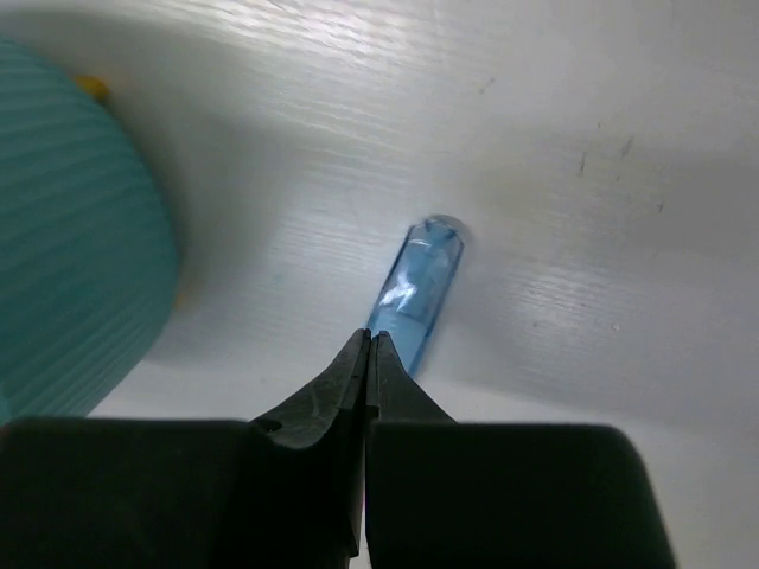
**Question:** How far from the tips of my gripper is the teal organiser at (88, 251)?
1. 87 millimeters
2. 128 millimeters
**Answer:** 1.

